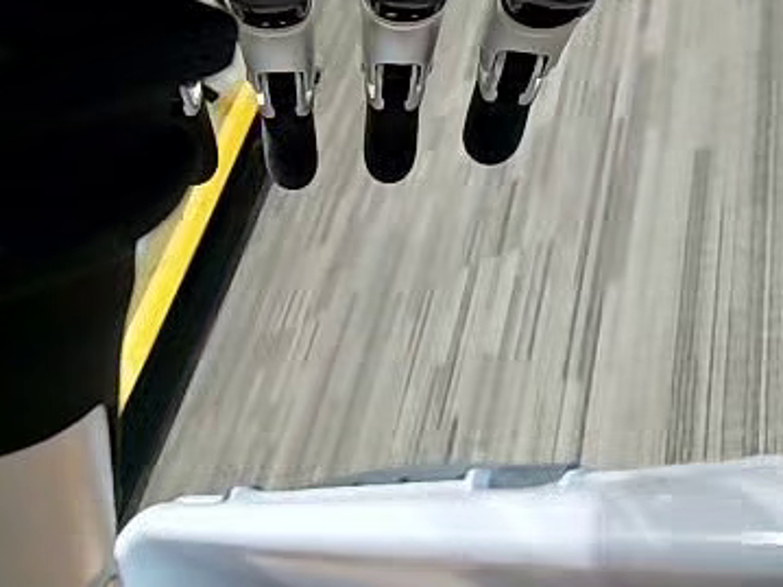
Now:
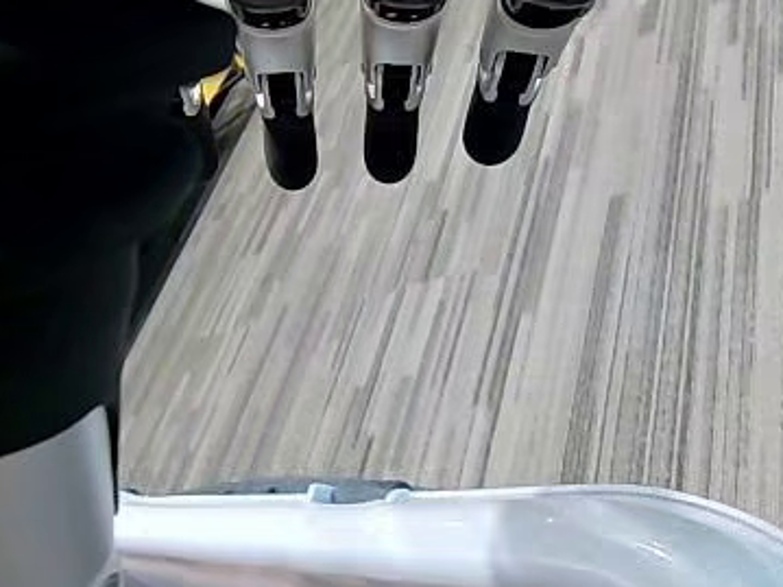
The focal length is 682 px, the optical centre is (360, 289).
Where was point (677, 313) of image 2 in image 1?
[782, 266]
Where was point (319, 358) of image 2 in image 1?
[395, 342]
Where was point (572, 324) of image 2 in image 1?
[664, 287]
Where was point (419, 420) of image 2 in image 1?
[506, 397]
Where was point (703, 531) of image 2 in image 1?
moved
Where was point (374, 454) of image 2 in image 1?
[460, 435]
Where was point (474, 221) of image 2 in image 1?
[546, 188]
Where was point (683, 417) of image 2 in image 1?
out of view
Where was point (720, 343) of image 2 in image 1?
out of view
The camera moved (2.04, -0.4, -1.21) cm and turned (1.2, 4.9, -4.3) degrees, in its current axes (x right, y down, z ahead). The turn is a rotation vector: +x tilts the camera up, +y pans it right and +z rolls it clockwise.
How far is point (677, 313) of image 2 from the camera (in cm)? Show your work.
Same point in image 1: (782, 266)
Lens distortion: small
With the camera's turn undone = (782, 266) rotated by (-1.2, -4.9, 4.3) degrees = (705, 309)
Parallax in x = 705 - 677 = 28 px
Pixels from centre = 705 - 360 = 345 px
Depth = (focal length · move right - pixels from centre · move ahead) / parallax = (682 · 2.04 - 345 · (-1.21)) / 28 = (1391.28 - (-417.45)) / 28 = 1808.73 / 28 = 64.6 cm
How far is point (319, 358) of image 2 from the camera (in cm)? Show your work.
Same point in image 1: (395, 342)
Lens distortion: small
With the camera's turn undone = (395, 342) rotated by (-1.2, -4.9, 4.3) degrees = (332, 357)
Parallax in x = 332 - 319 = 13 px
Pixels from centre = 332 - 360 = -28 px
Depth = (focal length · move right - pixels from centre · move ahead) / parallax = (682 · 2.04 - (-28) · (-1.21)) / 13 = (1391.28 - 33.88) / 13 = 1357.4 / 13 = 104.4 cm
